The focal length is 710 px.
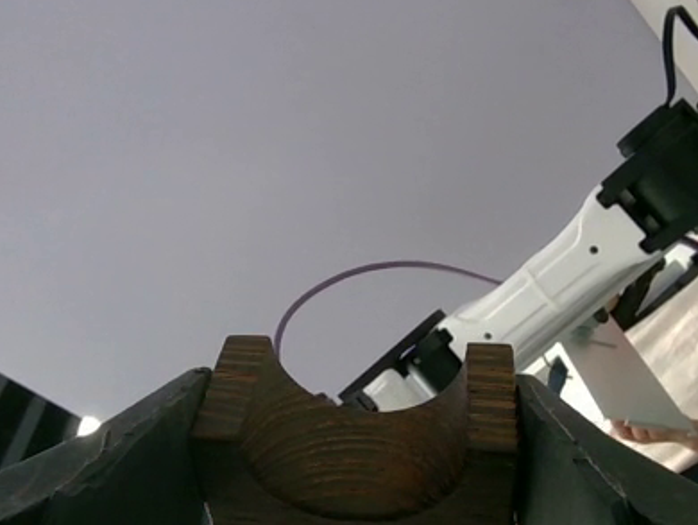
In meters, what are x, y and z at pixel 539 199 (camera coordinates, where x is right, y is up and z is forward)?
(0.231, 0.076, 0.843)

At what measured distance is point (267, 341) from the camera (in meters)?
0.147

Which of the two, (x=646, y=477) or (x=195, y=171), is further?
(x=195, y=171)

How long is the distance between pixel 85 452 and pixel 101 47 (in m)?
0.714

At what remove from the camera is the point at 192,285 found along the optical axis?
877mm

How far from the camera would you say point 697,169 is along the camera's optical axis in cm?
47.4

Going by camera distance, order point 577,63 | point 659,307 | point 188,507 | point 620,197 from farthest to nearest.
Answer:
point 659,307
point 577,63
point 620,197
point 188,507

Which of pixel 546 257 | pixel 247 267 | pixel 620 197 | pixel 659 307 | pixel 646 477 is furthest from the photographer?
pixel 659 307

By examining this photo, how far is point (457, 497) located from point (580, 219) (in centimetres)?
43.3

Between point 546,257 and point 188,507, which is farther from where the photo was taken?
point 546,257

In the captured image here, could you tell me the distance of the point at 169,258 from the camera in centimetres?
85.6

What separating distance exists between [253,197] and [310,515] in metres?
0.709

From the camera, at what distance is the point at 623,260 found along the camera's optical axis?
1.671ft

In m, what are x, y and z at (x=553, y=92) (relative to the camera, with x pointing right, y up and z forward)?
(0.228, 0.189, 0.778)

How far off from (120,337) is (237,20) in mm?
428

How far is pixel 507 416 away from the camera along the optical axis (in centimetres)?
12.8

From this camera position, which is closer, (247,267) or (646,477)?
(646,477)

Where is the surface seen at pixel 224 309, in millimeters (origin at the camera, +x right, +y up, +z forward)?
(-156, -59, 896)

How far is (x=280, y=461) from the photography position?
0.132 m

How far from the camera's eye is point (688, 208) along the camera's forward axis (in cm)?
47.8

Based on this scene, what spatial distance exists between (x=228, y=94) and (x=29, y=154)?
229mm

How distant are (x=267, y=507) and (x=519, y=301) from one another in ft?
1.480

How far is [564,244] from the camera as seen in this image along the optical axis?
53.2 centimetres
